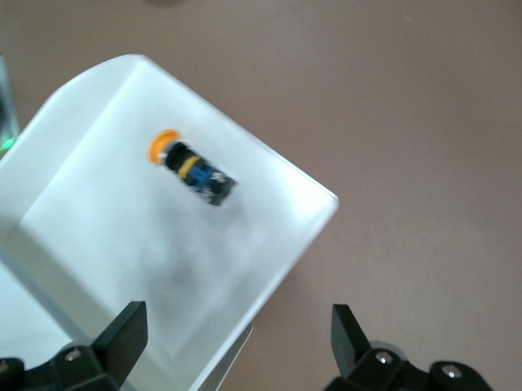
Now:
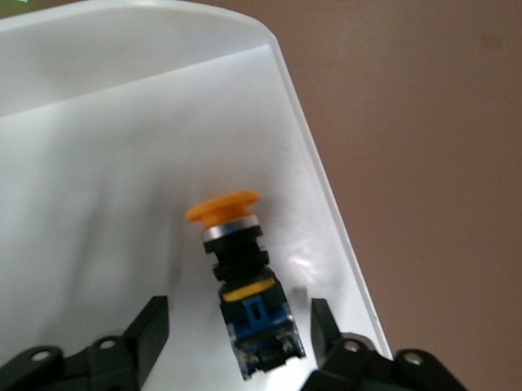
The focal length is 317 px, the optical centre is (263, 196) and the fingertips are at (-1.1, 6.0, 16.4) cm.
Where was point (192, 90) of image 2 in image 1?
[120, 109]
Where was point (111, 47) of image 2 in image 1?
[68, 116]
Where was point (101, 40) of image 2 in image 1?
[61, 116]
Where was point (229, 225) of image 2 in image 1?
[166, 146]
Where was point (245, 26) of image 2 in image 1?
[122, 62]
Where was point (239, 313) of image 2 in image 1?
[191, 178]
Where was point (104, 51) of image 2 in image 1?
[67, 120]
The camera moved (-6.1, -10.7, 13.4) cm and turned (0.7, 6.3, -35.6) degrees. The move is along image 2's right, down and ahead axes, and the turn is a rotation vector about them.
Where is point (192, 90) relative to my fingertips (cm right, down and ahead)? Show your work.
Match in image 1: (120, 109)
Lens distortion: small
With the camera's turn undone = (120, 109) rotated by (-0.7, -6.3, 35.6) degrees = (160, 29)
Shift in y = 29 - 90 = -61 px
Pixels from centre = 29 - 196 = -167 px
Depth = (focal length * move down - pixels from centre * move ahead) / shift = (317 * (-10.7) - (-167) * 13.4) / (-61) = (-3391.9 - (-2237.8)) / (-61) = -1154.1 / (-61) = 18.9 cm
Right of the camera = (x - centre x) * depth / focal length = (192 - 263) * 18.9 / 317 = -4.2 cm
Down from the camera = (y - centre y) * depth / focal length = (90 - 196) * 18.9 / 317 = -6.3 cm
Offset = (right, down, depth) - fingertips = (-4.2, -6.3, 18.9) - (-1.1, 6.0, 16.4) = (-3.1, -12.3, 2.5) cm
Between the fingers? no
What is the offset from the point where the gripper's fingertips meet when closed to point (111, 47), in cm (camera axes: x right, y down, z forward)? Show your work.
Match in image 1: (68, 116)
Lens distortion: small
With the camera's turn undone = (68, 116) rotated by (-0.7, -6.3, 35.6) degrees = (110, 0)
Shift in y = 0 - 47 = -47 px
Pixels from centre = 0 - 196 = -196 px
Depth = (focal length * move down - pixels from centre * move ahead) / shift = (317 * (-10.7) - (-196) * 13.4) / (-47) = (-3391.9 - (-2626.4)) / (-47) = -765.5 / (-47) = 16.3 cm
Right of the camera ~ -7.9 cm
Down from the camera ~ -7.7 cm
Offset = (right, down, depth) - fingertips = (-7.9, -7.7, 16.3) - (-1.1, 6.0, 16.4) = (-6.8, -13.7, -0.1) cm
Between the fingers? no
